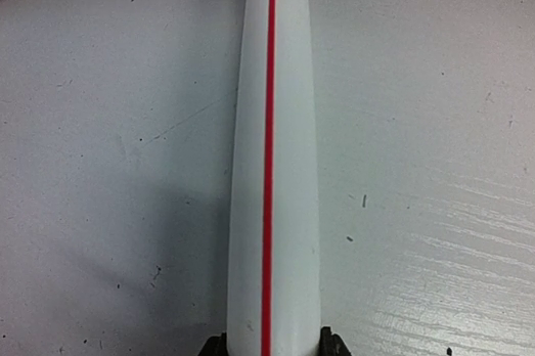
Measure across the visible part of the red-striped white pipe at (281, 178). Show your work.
Actual size ≈ 2.6 cm
Opposite edges: (232, 178), (316, 178)
Apparent size = 316 - 232 = 84 px
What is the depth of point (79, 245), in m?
0.116
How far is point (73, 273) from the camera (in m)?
0.112
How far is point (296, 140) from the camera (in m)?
0.110
